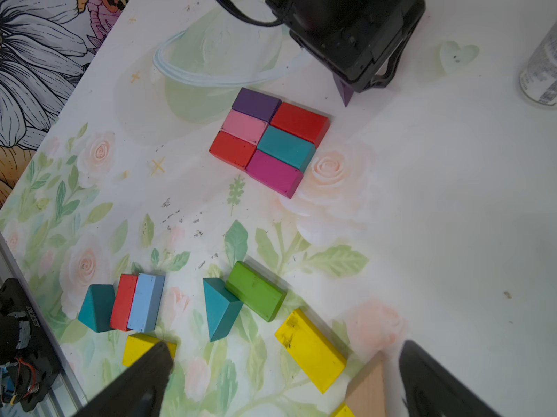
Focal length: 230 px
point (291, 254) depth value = 241 mm
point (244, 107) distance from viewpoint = 292 mm
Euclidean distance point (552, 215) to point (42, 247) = 639 mm
